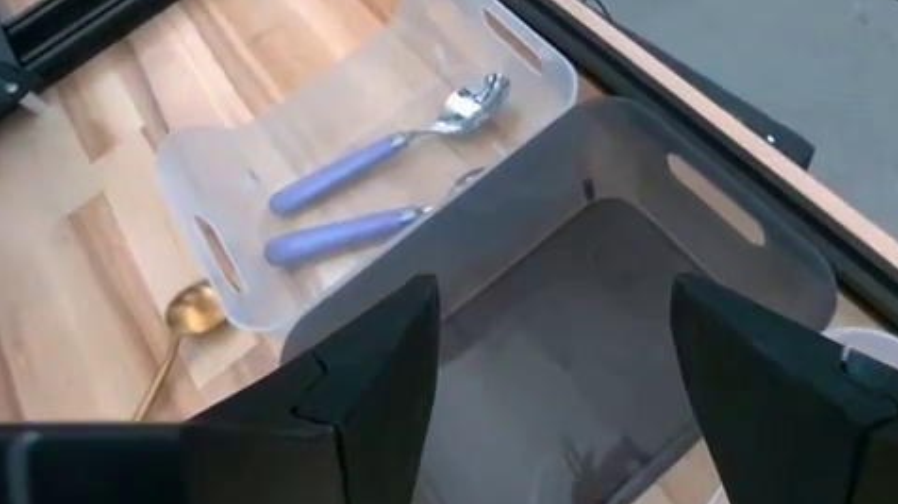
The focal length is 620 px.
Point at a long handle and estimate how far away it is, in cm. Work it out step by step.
Pixel: (336, 174)
Opposite edges: (270, 208), (412, 137)
Apparent span = sqrt((412 - 270)^2 + (208 - 137)^2) = 159 px
Actual span: about 9.8 cm
Distance from the camera = focal length * actual span / apparent span = 620 * 9.8 / 159 = 38.2 cm
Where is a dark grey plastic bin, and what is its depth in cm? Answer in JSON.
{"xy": [610, 208], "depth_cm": 34.2}
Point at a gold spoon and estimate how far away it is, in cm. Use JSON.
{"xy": [195, 316], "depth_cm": 35.8}
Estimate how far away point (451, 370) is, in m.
0.319
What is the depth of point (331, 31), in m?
0.453
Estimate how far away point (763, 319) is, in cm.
8.6
